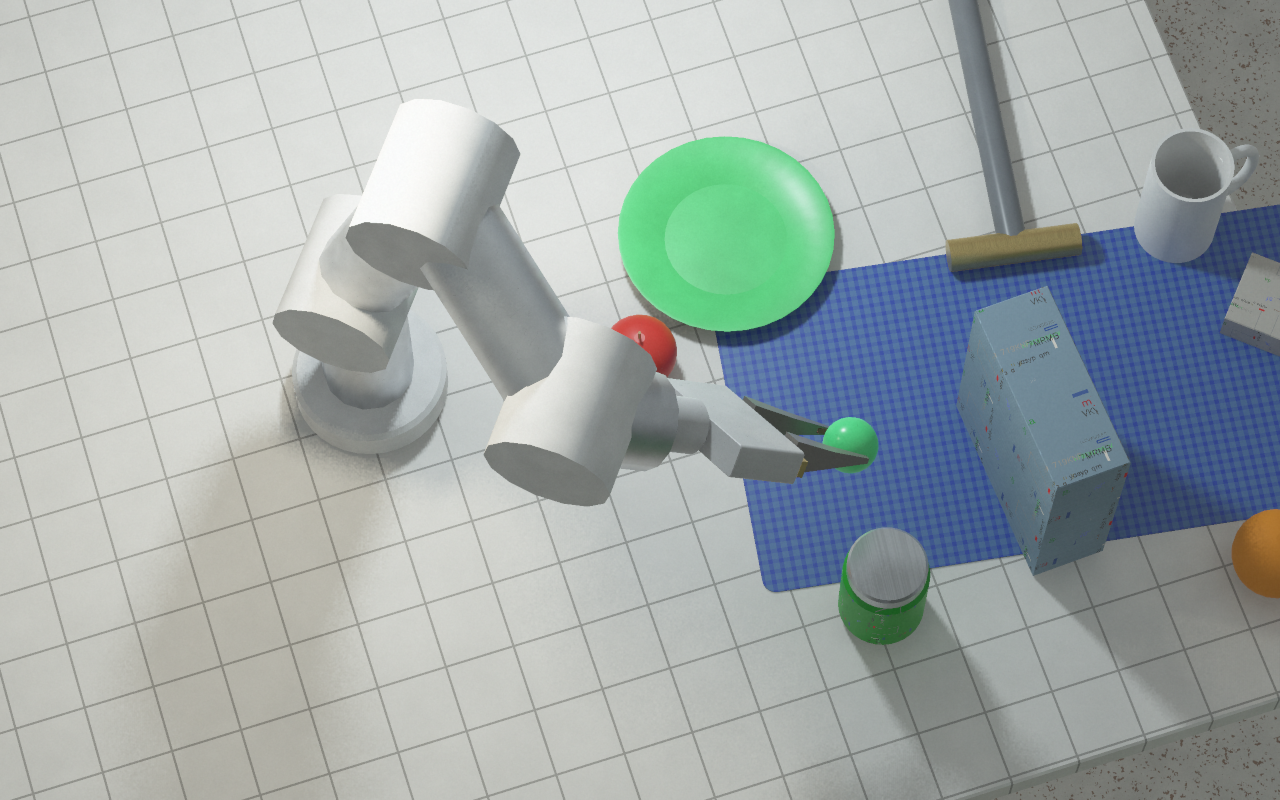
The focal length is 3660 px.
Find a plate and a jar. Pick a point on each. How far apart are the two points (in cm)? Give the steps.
Plate: pixel (726, 233), depth: about 306.3 cm
Jar: pixel (884, 586), depth: about 284.1 cm
Difference in the image plane: about 30.7 cm
Depth difference = 306.3 - 284.1 = 22.2 cm
Straight-line distance = sqrt(difference in the image plane^2 + depth difference^2) = sqrt(30.7^2 + 22.2^2) = 37.9 cm
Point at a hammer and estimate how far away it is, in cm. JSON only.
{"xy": [997, 167], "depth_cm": 306.3}
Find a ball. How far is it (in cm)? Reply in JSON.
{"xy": [853, 440], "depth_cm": 277.2}
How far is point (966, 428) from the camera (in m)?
2.996
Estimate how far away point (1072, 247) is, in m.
3.039
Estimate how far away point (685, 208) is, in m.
3.072
